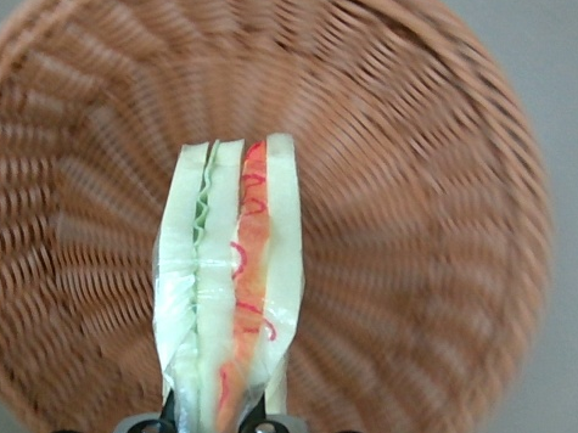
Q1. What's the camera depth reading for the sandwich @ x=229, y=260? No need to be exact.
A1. ~14cm.

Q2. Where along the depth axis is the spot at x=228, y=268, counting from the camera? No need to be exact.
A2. ~14cm.

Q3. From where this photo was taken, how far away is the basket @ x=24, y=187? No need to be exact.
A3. ~25cm.

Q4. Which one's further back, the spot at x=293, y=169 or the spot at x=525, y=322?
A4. The spot at x=525, y=322.

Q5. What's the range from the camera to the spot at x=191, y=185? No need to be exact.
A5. ~16cm.

